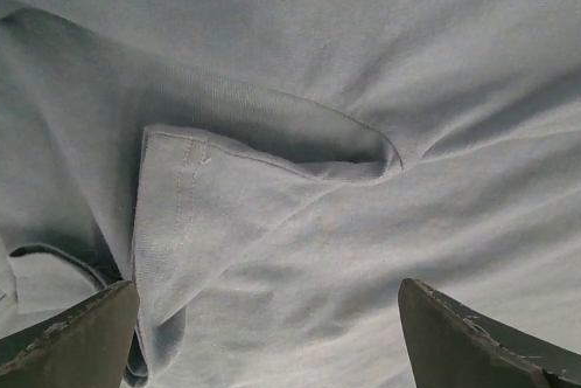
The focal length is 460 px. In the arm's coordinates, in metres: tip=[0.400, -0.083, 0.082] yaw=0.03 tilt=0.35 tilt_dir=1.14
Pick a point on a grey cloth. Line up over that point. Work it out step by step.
Grey cloth: pixel (268, 137)
Going straight down, the gripper lands at: (244, 203)
Gap right in the picture: about 0.012 m
Gap up in the picture: about 0.029 m
Picture right, in the arm's axes = (cos(yaw), sin(yaw)) = (cos(0.03), sin(0.03)) = (1.000, 0.030)
Picture up, in the arm's axes = (-sin(yaw), cos(yaw)) = (-0.030, 1.000)
Move = gap right * picture right + gap up * picture up = 0.012 * (1.000, 0.030) + 0.029 * (-0.030, 1.000) = (0.011, 0.029) m
Target = tip + move = (0.400, -0.083) + (0.011, 0.029) = (0.411, -0.054) m
Distance to move = sqrt(0.011^2 + 0.029^2) = 0.031 m
Lined up to begin with (within 0.02 m)? 0.031 >= 0.02, so no
